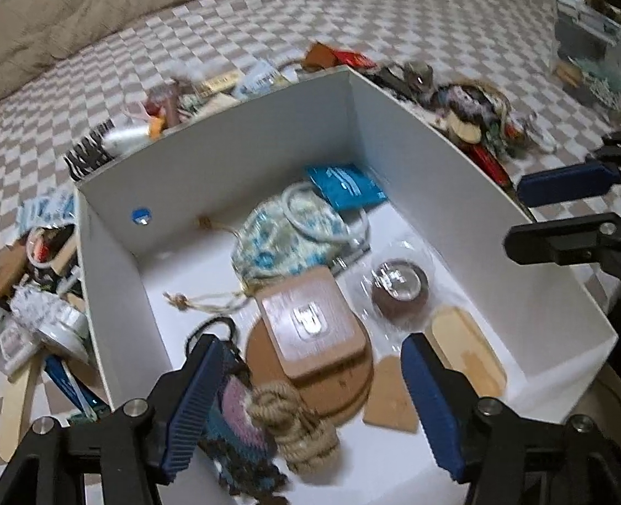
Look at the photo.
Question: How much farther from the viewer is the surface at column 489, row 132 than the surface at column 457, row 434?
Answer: 29.1 centimetres more distance.

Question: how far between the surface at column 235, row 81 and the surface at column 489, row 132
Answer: Just about 34.7 centimetres.

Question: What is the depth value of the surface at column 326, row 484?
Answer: Its depth is about 19.8 centimetres.

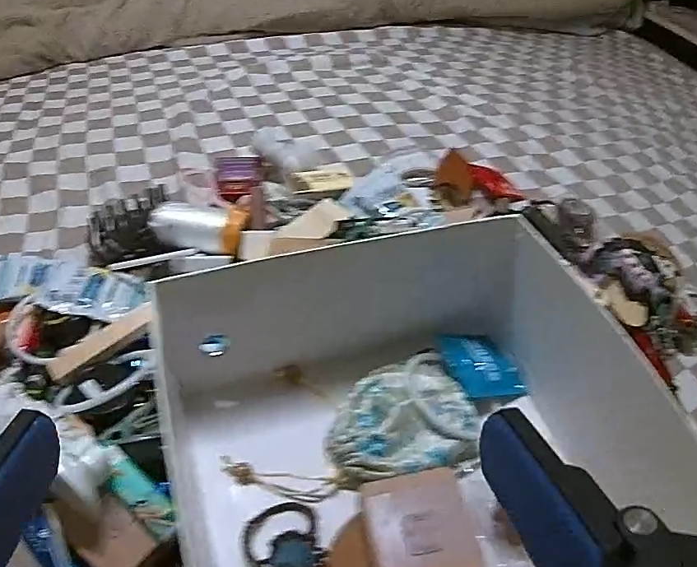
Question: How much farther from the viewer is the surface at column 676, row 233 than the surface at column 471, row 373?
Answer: 20.6 centimetres more distance.

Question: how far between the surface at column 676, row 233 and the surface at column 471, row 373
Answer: Just about 42.3 centimetres.

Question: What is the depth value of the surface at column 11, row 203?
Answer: Its depth is about 47.3 centimetres.

